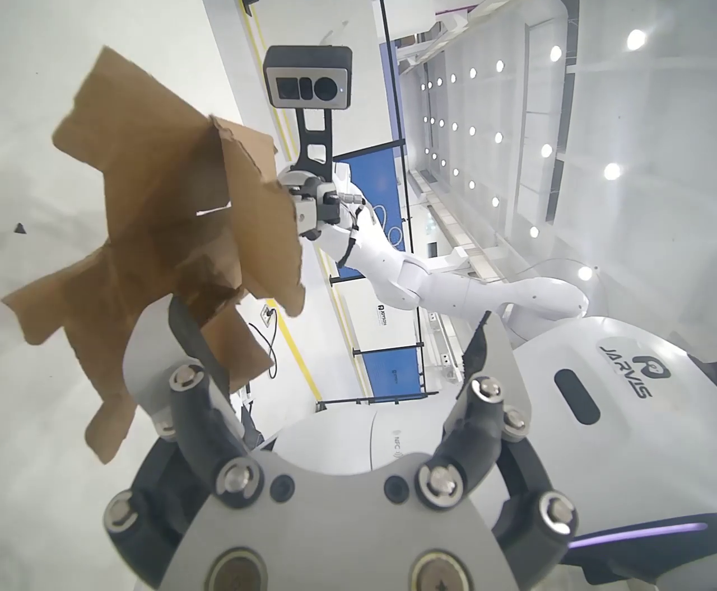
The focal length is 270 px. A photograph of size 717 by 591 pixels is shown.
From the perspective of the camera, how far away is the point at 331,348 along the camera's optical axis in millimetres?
3289

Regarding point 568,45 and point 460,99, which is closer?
point 568,45

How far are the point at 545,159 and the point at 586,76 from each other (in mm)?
1241

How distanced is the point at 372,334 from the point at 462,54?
6.37 meters

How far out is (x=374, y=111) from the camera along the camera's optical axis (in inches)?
97.67

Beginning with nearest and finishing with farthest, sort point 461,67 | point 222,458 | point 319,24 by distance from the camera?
point 222,458
point 319,24
point 461,67

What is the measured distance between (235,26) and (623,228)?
500.1 centimetres

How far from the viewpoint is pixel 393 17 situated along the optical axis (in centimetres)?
370.9

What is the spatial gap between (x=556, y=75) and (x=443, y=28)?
8.103 ft

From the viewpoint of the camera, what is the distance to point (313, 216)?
0.20 meters

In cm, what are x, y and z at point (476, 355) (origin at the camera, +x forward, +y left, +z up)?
(10.1, -5.1, -2.1)

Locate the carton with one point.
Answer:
(161, 224)

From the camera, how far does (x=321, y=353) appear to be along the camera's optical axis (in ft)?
9.41

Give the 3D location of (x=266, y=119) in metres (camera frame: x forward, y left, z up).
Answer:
(2.461, 0.716, 1.705)

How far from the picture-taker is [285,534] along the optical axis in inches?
1.96

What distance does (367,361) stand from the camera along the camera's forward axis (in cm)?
422.4

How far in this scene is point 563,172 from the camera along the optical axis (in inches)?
159.74
